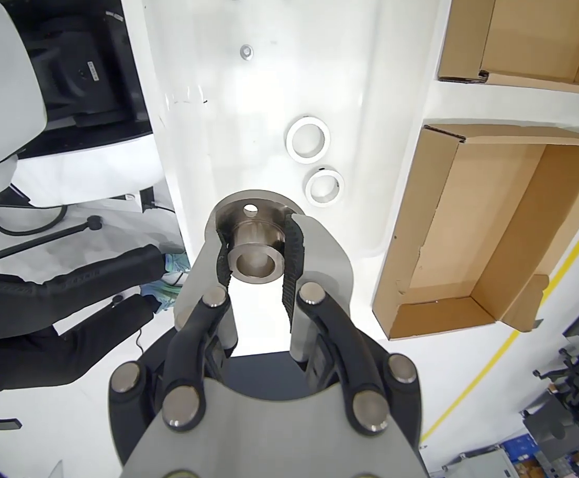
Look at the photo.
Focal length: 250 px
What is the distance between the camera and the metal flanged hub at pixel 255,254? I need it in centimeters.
13.2
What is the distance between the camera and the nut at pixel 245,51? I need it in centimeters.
22.9
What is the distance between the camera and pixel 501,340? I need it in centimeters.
214.5
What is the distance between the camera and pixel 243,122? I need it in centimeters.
26.5
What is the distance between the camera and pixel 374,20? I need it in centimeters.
23.1
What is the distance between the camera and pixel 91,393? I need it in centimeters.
178.4
